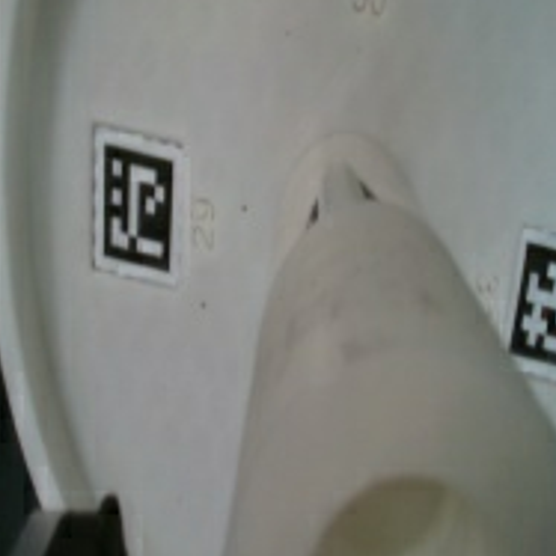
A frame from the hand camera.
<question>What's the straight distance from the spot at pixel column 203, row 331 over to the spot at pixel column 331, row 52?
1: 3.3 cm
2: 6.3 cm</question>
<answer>2</answer>
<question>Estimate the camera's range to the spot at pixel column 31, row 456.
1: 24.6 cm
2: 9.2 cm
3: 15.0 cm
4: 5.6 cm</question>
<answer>3</answer>
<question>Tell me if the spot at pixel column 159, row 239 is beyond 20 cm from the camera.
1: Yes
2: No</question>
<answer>2</answer>
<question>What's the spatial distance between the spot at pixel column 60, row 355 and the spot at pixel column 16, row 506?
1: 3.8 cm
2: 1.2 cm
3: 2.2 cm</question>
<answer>1</answer>
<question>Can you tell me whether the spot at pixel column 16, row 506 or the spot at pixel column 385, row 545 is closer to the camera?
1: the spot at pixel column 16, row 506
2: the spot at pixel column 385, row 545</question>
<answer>2</answer>
